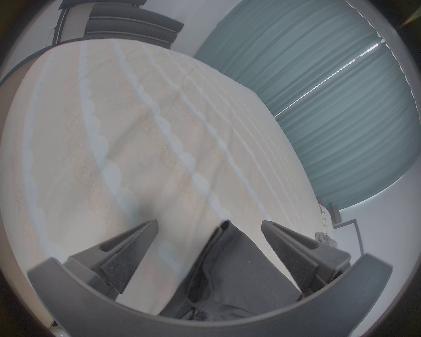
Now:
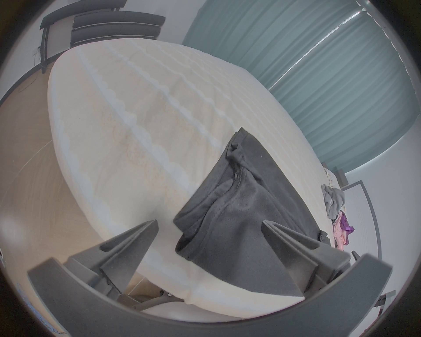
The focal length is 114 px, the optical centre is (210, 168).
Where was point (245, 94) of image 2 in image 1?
[250, 130]
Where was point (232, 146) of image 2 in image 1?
[202, 272]
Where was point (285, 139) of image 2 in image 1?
[288, 193]
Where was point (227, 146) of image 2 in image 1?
[194, 265]
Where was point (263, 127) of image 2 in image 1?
[265, 187]
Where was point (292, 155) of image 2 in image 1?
[293, 215]
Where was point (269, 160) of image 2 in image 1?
[260, 264]
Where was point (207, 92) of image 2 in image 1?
[189, 139]
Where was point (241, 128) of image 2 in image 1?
[229, 226]
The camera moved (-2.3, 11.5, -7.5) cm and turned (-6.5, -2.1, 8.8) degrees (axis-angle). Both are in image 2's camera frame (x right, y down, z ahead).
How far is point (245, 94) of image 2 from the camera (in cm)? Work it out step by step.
Same point in image 1: (250, 130)
Lens distortion: too large to triangulate
Estimated depth: about 36.7 cm
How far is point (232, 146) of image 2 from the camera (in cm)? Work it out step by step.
Same point in image 1: (202, 272)
Lens distortion: too large to triangulate
Estimated depth: about 16.3 cm
